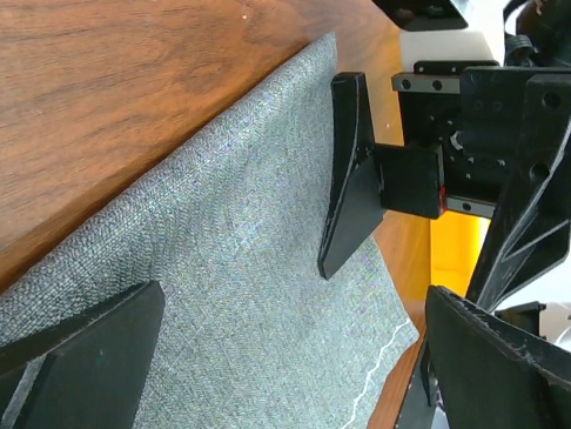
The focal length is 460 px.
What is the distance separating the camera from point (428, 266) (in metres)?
0.56

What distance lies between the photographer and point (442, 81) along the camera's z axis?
9.71 inches

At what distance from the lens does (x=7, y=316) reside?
112 mm

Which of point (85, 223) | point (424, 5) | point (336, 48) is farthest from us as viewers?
point (336, 48)

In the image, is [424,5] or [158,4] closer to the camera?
[158,4]

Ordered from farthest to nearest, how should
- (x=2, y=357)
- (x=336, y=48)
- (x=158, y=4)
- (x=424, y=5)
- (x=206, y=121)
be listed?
(x=336, y=48) → (x=424, y=5) → (x=206, y=121) → (x=158, y=4) → (x=2, y=357)

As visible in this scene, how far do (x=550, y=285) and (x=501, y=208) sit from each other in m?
0.72

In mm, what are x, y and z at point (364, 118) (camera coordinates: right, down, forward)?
(48, -59, 277)

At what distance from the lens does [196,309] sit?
0.576 ft

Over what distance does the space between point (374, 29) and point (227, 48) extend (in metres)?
0.20

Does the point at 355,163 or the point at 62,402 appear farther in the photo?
the point at 355,163

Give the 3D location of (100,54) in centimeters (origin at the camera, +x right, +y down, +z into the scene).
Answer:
(-5.5, -4.7, 13.9)

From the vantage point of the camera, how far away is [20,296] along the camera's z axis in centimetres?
11.6

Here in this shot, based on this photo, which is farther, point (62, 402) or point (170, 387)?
point (170, 387)

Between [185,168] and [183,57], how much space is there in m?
0.04

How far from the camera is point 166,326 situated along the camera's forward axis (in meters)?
0.16

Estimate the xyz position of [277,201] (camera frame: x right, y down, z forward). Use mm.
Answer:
(-4, -6, 227)

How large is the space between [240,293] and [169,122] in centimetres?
7.8

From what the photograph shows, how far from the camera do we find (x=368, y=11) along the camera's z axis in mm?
344

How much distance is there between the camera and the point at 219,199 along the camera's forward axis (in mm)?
185

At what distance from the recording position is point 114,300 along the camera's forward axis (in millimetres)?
125

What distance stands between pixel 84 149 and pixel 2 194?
2.6cm

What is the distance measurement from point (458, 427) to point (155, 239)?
0.11m
